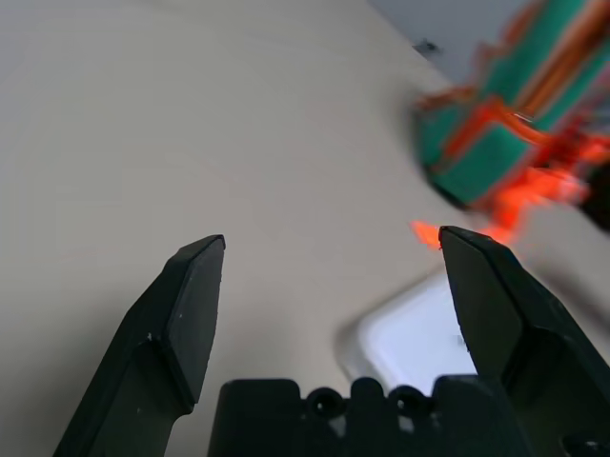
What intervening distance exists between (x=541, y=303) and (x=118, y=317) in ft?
0.533

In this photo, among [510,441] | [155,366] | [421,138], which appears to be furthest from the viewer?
[421,138]

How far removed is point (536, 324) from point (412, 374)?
169 millimetres

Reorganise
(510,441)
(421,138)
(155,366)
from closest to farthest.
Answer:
(510,441) → (155,366) → (421,138)

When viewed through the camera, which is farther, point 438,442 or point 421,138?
point 421,138

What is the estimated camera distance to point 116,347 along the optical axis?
7.4cm

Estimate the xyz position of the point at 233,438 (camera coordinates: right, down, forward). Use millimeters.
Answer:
(-11, 33, 59)

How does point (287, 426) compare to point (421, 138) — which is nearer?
point (287, 426)

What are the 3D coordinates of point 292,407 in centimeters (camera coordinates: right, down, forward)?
(-0.2, 3.0, 6.3)

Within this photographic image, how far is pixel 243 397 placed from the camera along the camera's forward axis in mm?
65

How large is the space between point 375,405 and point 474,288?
52mm

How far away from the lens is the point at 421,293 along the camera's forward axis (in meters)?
0.282

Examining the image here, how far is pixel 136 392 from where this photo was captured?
0.239ft

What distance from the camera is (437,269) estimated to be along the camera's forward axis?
0.335 meters

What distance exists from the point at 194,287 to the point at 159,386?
24 millimetres

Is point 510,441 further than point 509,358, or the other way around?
point 509,358

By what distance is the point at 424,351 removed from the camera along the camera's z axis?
0.244m

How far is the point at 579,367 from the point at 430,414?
3.0 centimetres

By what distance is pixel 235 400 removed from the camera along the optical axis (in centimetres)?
6.4

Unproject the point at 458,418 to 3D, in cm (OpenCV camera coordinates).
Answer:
(2.5, 3.0, 6.0)

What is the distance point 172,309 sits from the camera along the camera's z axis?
82 mm

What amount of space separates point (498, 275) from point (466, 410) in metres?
0.039

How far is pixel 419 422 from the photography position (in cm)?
6.0
